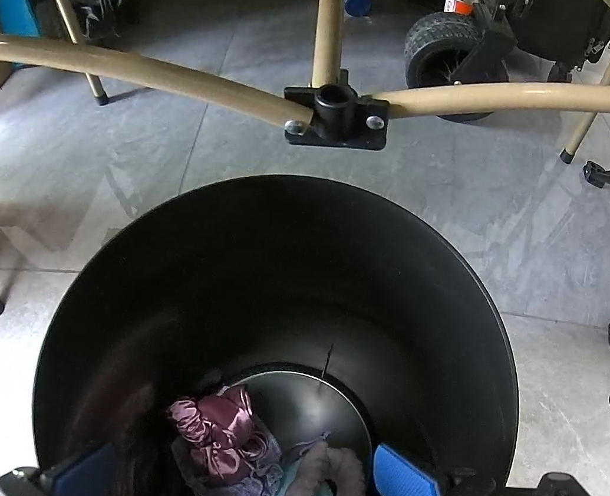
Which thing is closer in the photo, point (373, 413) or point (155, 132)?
point (373, 413)

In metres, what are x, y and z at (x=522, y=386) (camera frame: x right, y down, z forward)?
(0.261, 0.147, 0.452)

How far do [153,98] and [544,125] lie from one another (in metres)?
0.712

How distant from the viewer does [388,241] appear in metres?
0.238

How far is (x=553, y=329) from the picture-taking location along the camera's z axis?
495 mm

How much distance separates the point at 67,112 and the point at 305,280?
670 mm

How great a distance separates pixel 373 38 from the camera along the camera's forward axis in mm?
848

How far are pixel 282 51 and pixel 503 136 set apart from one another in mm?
432

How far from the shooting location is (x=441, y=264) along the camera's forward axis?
21.7 cm

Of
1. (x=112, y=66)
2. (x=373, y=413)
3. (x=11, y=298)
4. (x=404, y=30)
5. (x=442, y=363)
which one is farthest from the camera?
(x=404, y=30)

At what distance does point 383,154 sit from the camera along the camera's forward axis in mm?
641

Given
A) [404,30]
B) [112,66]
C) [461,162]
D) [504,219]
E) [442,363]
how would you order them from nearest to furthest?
[112,66] < [442,363] < [504,219] < [461,162] < [404,30]

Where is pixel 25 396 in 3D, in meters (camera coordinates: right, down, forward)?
(-0.330, 0.163, 0.419)

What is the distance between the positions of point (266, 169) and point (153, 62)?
433 mm

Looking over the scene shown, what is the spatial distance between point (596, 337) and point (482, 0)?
0.552m

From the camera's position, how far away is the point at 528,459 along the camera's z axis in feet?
1.327

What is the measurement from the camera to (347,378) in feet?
1.328

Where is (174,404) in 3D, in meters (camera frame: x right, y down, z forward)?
(-0.104, 0.124, 0.323)

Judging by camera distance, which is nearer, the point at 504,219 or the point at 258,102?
the point at 258,102

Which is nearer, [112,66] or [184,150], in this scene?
[112,66]

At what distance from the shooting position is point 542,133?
0.713 meters

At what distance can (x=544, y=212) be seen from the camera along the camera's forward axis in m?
0.603

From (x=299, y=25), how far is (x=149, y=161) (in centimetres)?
48.8
